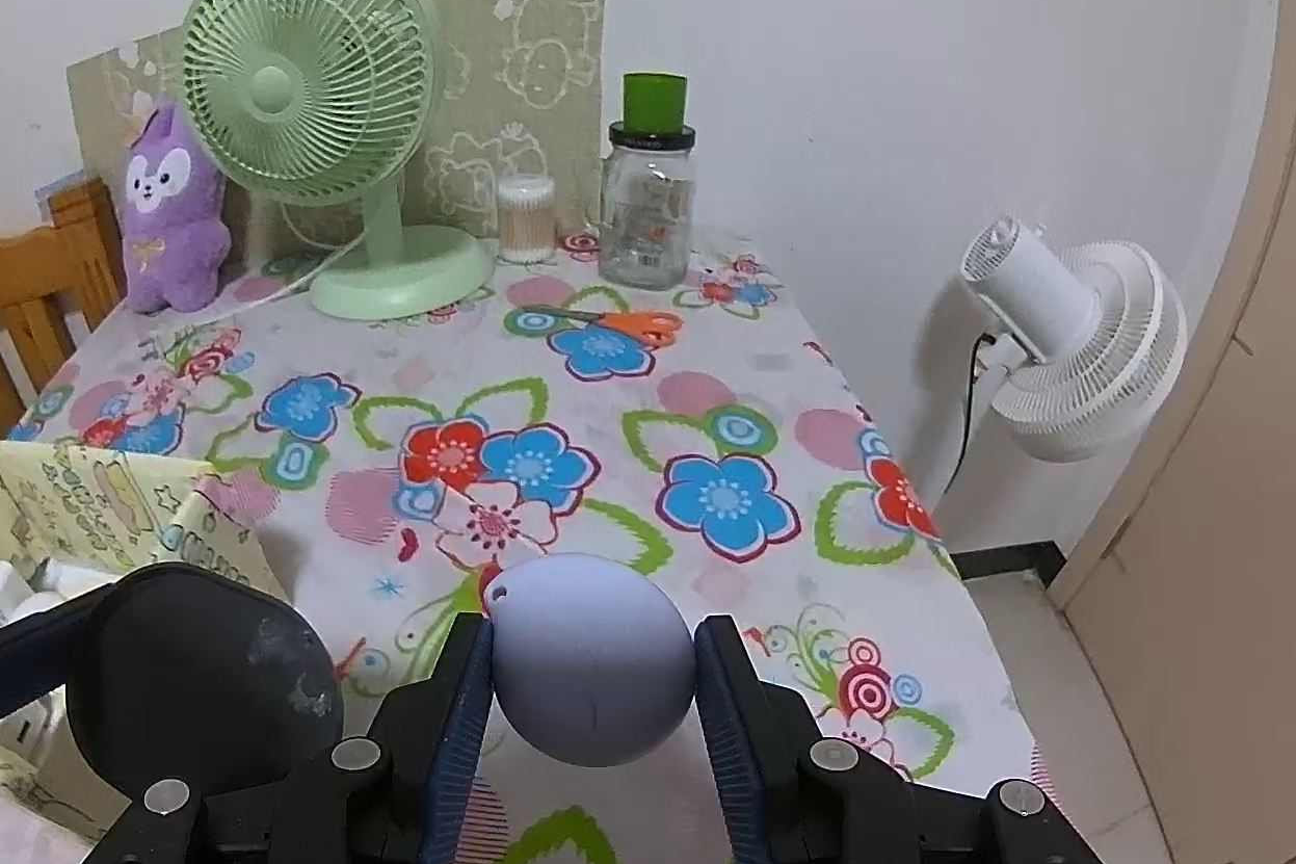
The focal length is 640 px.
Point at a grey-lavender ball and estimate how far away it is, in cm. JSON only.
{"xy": [596, 668], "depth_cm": 11.3}
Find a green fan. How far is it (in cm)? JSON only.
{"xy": [313, 85], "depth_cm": 33.5}
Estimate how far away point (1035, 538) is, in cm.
112.8
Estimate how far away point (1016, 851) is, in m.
0.054
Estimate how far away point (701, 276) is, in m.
0.570
